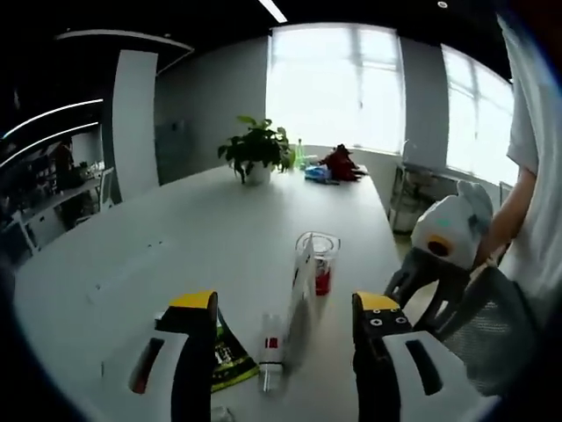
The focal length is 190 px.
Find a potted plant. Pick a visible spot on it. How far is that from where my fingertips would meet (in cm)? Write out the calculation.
Where the fingertips would meet: pixel (281, 282), depth ≈ 12.4 cm
Potted plant: pixel (255, 153), depth ≈ 84.7 cm
Forward = object depth - fingertip depth = 84.7 - 12.4 = 72.3 cm
Right of the fingertips ≈ -13.8 cm
Down from the fingertips ≈ -32.2 cm
Total distance = √(forward² + right² + down²) = √(72.3² + (-13.8)² + (-32.2)²) = 80.3 cm
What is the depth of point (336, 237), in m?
0.481
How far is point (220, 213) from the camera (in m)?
0.614
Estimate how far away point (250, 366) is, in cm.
17.6
